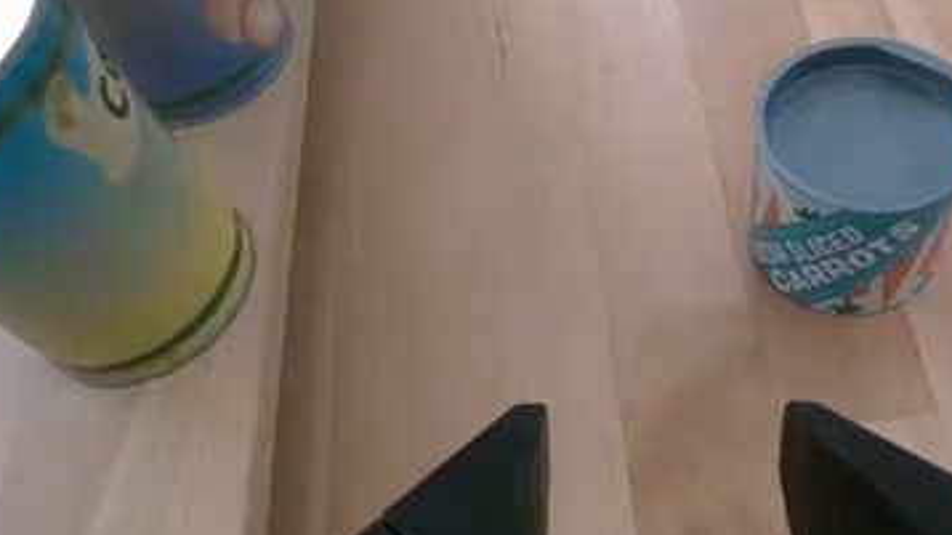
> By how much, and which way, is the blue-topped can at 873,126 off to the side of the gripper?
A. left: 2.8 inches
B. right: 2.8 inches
B
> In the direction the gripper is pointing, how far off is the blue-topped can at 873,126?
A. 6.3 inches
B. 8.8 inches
A
